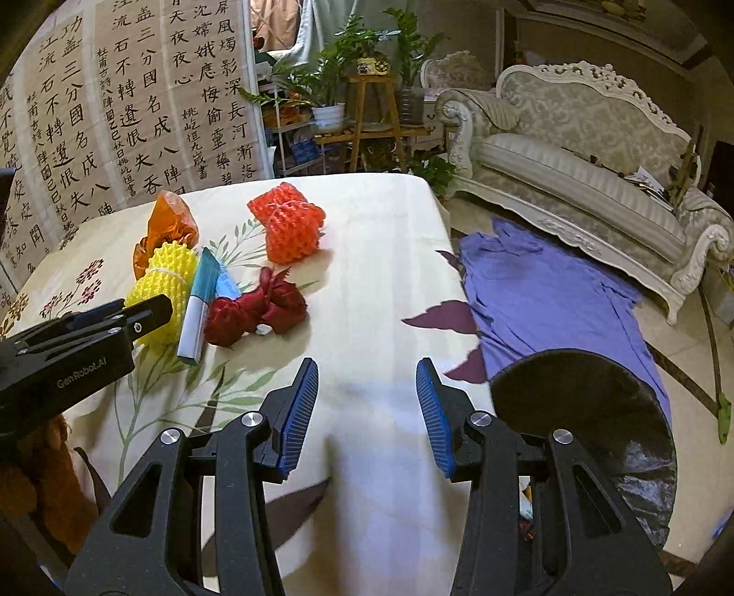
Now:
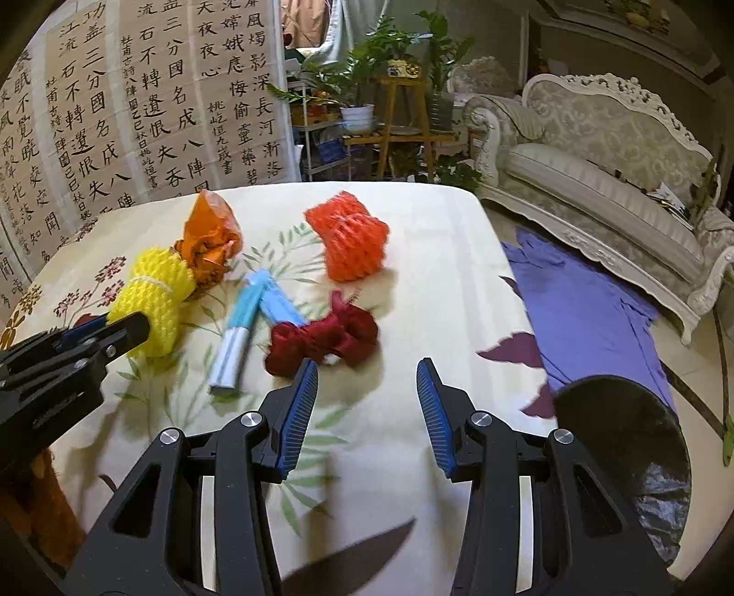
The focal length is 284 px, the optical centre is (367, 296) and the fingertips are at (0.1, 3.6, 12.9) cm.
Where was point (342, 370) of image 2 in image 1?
[273, 338]
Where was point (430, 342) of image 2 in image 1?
[358, 312]
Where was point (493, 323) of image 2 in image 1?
[422, 293]
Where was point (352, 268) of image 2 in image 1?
[288, 250]
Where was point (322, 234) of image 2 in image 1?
[263, 221]
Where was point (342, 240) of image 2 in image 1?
[278, 225]
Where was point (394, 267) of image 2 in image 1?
[332, 248]
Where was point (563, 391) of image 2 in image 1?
[518, 363]
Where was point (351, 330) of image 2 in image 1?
[276, 300]
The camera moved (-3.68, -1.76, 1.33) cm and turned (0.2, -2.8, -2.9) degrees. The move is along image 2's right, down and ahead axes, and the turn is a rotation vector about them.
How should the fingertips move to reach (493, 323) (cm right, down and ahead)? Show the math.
Match in image 1: (422, 293)
Lens distortion: too large to triangulate
Depth by eye ≈ 17.7 cm
Right of the camera ≈ 8.4 cm
Down from the camera ≈ 1.9 cm
Offset = (right, down, depth) - fingertips = (8.4, 1.9, 17.7) - (0.1, 3.6, 12.9) = (8.3, -1.7, 4.8) cm
Between the fingers? no
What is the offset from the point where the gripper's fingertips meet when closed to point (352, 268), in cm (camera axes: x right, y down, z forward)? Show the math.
Match in image 1: (288, 250)
Lens distortion: small
With the camera's turn undone = (288, 250) rotated by (-0.2, 2.8, 2.9) degrees = (305, 248)
Parallax in x = 305 - 352 = -47 px
Pixels from centre = 305 - 367 = -62 px
Depth = (focal length * move right - pixels from centre * move ahead) / parallax = (284 * (-3.68) - (-62) * 1.33) / (-47) = (-1045.12 - (-82.46)) / (-47) = -962.66 / (-47) = 20.5 cm
Right of the camera = (x - centre x) * depth / focal length = (352 - 367) * 20.5 / 284 = -1.1 cm
Down from the camera = (y - centre y) * depth / focal length = (268 - 296) * 20.5 / 284 = -2.0 cm
Offset = (right, down, depth) - fingertips = (-1.1, -2.0, 20.5) - (0.1, 3.6, 12.9) = (-1.2, -5.6, 7.6) cm
Between the fingers? no
